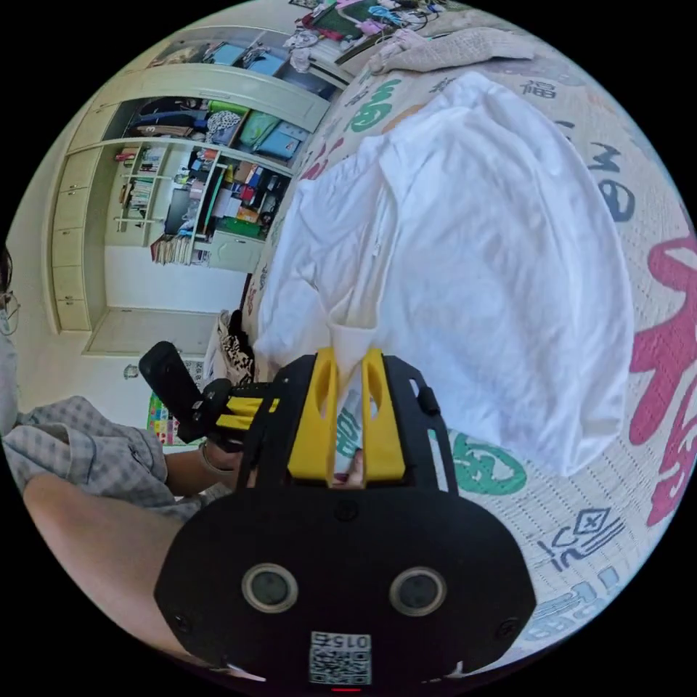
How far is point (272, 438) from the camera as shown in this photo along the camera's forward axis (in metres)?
0.07

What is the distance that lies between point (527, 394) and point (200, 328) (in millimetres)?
2699

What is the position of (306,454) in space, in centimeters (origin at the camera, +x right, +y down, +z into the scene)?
(-1.5, 3.4, 6.3)

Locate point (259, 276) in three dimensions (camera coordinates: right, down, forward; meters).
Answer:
(-0.260, -0.220, 0.533)

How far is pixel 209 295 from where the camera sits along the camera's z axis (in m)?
2.12

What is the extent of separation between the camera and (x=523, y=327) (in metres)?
0.09

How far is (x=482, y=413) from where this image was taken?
10.8 cm

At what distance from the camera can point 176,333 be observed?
5.838ft

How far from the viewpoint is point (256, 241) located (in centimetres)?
162.4

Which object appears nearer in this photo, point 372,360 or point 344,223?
point 372,360

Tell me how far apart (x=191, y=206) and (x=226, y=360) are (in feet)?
5.53

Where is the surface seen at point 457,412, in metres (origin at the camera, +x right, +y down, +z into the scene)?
(0.071, 0.040, 0.121)

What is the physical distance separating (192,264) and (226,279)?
0.60 metres

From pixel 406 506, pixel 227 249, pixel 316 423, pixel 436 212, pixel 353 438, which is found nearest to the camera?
pixel 406 506

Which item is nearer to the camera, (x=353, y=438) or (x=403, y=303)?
(x=403, y=303)

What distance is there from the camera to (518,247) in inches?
3.54

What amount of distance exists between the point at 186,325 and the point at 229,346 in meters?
2.10

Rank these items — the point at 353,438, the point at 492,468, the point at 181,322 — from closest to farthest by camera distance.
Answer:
the point at 492,468, the point at 353,438, the point at 181,322

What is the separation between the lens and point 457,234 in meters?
0.12

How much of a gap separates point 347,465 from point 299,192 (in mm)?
488

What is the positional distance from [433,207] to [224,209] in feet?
6.99

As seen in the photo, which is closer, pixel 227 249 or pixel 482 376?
pixel 482 376

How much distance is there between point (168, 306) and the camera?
6.074 feet
